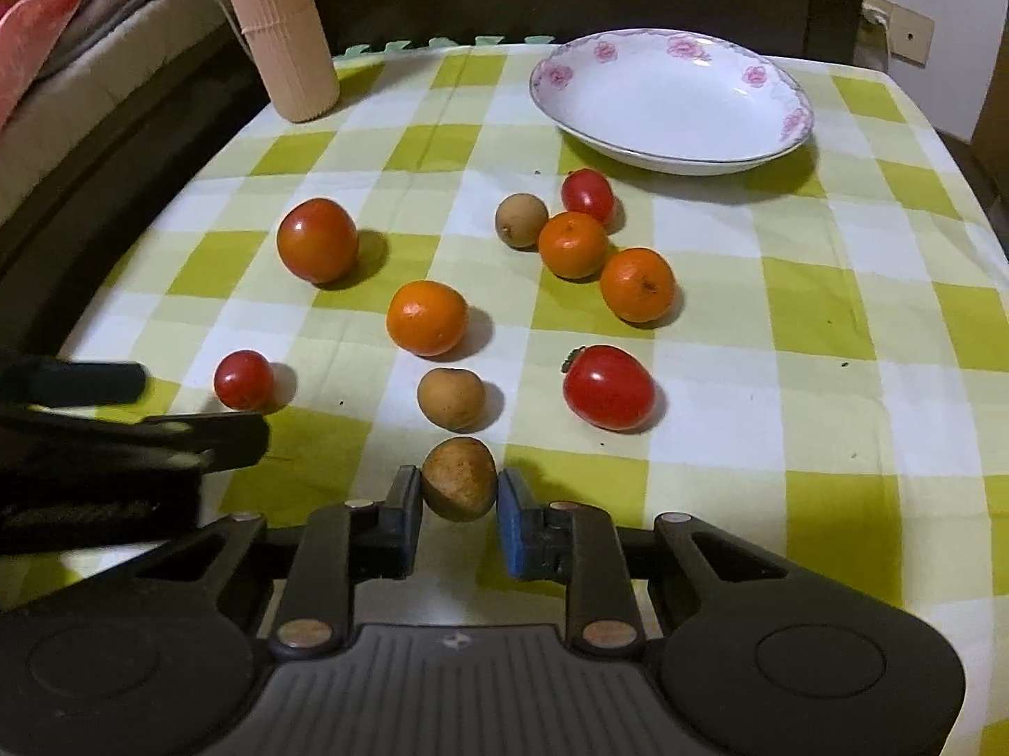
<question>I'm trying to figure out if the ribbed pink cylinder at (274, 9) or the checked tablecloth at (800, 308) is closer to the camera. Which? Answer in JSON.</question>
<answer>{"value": "checked tablecloth"}</answer>
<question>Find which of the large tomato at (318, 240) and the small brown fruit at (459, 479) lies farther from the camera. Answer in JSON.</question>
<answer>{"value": "large tomato"}</answer>
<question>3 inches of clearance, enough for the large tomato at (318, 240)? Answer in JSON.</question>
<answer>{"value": true}</answer>
